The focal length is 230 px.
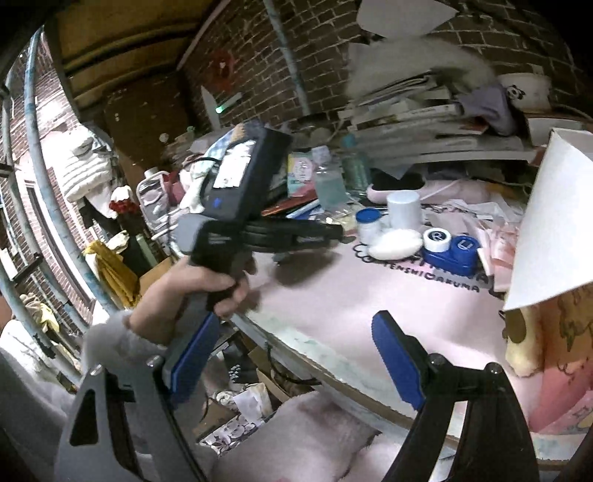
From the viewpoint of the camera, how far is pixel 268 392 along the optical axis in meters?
0.724

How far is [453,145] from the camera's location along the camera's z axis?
0.792ft

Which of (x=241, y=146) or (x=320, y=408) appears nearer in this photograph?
(x=241, y=146)

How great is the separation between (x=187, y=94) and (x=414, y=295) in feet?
6.249

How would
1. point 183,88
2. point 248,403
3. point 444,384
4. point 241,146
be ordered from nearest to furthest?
point 444,384, point 241,146, point 248,403, point 183,88

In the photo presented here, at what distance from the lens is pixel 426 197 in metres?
0.277

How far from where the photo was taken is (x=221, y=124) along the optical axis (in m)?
1.216

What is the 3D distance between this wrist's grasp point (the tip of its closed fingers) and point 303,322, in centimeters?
6.8

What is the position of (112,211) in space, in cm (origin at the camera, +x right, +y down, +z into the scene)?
(-136.7, -29.9, 126.4)

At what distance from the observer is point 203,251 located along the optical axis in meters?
0.146

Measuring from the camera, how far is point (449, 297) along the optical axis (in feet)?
0.513

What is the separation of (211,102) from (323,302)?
150.0 centimetres

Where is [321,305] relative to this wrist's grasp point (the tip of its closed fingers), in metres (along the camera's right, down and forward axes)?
(0.023, 0.013, 0.072)

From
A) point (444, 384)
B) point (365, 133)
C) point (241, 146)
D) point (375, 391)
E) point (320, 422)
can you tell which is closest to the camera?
point (444, 384)

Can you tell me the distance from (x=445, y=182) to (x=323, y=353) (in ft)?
0.938

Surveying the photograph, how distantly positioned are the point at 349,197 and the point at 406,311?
25.8cm

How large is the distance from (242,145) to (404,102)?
1.016 ft

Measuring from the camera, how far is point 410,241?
192mm

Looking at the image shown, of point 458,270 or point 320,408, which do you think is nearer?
point 458,270

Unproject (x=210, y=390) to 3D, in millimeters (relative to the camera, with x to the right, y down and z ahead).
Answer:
(-350, 571, 752)

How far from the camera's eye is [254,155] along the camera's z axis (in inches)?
6.18

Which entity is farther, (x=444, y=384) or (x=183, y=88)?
(x=183, y=88)

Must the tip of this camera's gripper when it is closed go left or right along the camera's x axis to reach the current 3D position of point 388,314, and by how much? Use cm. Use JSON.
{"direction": "right", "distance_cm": 4.6}

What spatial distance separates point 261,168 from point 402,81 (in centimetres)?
35.0

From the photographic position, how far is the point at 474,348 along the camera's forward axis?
111 millimetres

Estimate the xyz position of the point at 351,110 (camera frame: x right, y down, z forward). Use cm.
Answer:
(12.1, -30.6, 41.3)

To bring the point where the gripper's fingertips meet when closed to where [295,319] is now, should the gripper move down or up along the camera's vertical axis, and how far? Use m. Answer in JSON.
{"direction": "down", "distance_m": 0.024}
